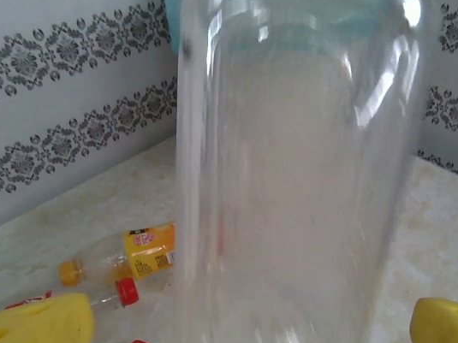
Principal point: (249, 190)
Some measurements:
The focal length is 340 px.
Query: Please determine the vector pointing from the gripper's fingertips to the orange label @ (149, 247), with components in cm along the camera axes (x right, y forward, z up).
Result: (-12.0, 30.8, -3.4)
